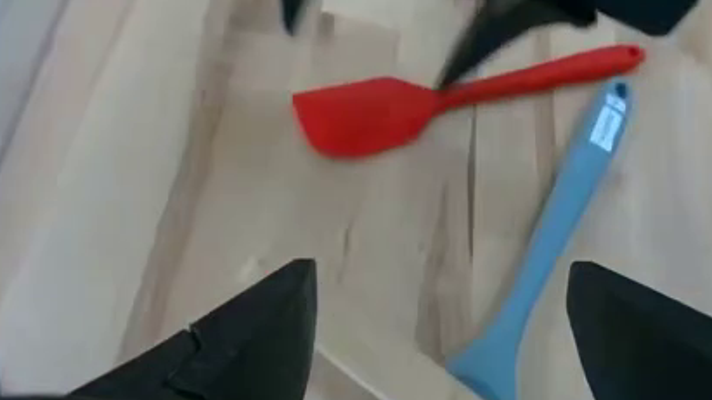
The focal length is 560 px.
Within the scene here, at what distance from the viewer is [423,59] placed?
0.957ft

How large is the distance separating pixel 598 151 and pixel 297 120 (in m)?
0.146

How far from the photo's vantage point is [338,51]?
0.934 ft

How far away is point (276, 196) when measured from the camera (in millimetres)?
244

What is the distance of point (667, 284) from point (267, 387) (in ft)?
0.782

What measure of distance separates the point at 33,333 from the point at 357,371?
4.59 inches

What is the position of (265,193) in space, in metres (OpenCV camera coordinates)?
(-0.038, -0.003, 0.244)

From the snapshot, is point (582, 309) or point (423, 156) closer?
point (582, 309)

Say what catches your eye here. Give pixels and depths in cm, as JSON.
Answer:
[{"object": "red spatula", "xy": [425, 103], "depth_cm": 27.4}]

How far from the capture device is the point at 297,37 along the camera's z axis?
0.284 metres

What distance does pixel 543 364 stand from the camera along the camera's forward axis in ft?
0.752

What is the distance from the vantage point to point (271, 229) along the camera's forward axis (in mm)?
237

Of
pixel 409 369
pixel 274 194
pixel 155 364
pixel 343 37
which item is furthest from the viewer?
pixel 343 37

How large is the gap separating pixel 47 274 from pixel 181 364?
0.577 feet

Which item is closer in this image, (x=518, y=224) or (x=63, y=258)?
(x=63, y=258)

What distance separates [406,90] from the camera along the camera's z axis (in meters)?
0.275

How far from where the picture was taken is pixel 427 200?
0.837 feet

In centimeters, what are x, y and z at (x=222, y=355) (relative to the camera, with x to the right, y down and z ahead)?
(-1.6, 1.9, 6.9)
